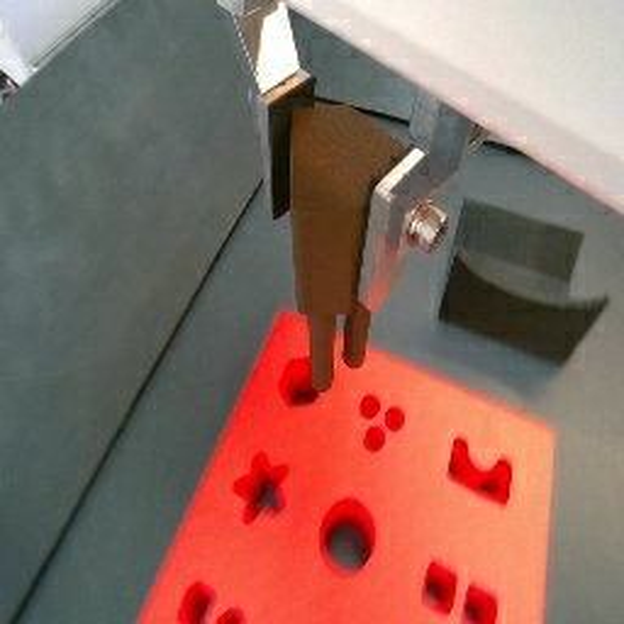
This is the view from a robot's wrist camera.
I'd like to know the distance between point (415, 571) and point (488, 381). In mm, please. ~167 mm
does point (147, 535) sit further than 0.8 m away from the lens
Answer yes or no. no
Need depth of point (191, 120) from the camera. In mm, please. ~436 mm
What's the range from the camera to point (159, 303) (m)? ~0.391 m
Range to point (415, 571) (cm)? ~24.3 cm
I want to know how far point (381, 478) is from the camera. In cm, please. ~27.1 cm
